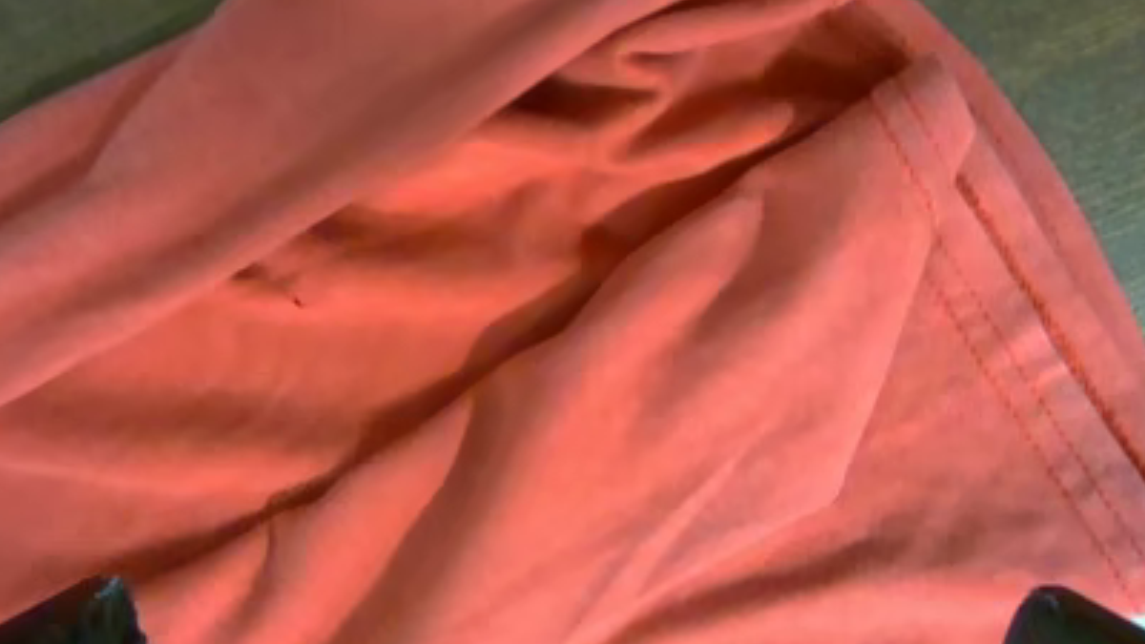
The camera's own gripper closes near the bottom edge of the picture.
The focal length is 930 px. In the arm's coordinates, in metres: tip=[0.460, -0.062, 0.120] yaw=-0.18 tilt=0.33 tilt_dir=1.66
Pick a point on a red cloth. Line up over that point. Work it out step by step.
Red cloth: pixel (519, 322)
Where the gripper would land: (618, 391)
Offset right in the image ≈ -0.024 m
Offset up in the image ≈ 0.013 m
Image right, in the arm's axes = (cos(yaw), sin(yaw)) = (cos(-0.18), sin(-0.18)) = (0.984, -0.179)
Image up, in the arm's axes = (-sin(yaw), cos(yaw)) = (0.179, 0.984)
Move = offset right × image right + offset up × image up = -0.024 × (0.984, -0.179) + 0.013 × (0.179, 0.984) = (-0.021, 0.017) m
Goal = tip + move = (0.460, -0.062) + (-0.021, 0.017) = (0.439, -0.045) m
Length of the move = √((-0.021)² + 0.017²) = 0.027 m
Lined up before the move (within 0.02 m)? 0.027 ≥ 0.02, so no
